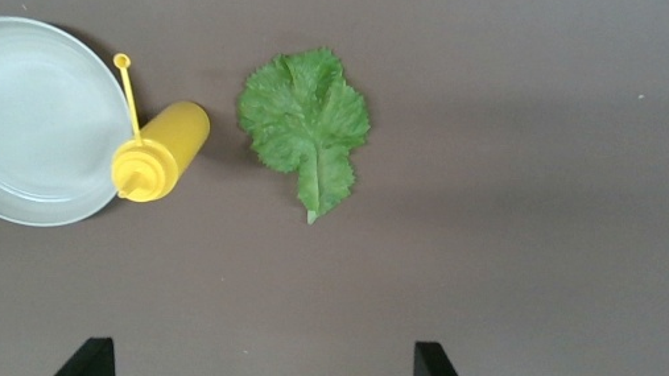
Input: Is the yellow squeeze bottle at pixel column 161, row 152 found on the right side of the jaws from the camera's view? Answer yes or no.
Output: no
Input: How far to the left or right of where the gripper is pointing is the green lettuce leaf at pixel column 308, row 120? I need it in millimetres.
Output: Close to 19 millimetres to the right.
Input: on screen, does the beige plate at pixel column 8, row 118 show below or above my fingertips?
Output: In the image, the beige plate at pixel column 8, row 118 is above the fingertips.
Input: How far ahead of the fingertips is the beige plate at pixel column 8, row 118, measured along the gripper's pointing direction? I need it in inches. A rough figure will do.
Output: I'd say 13 inches.
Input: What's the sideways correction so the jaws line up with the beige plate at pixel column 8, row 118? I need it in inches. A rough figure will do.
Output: Maybe 11 inches to the left.
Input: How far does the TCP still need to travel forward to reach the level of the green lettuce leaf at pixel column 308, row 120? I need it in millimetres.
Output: 316 millimetres along the approach axis.
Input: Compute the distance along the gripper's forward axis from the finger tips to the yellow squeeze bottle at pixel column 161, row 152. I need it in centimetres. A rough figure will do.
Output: 20 centimetres ahead.
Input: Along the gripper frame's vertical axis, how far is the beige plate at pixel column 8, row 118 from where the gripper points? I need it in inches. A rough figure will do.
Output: Move the gripper 3 inches up.
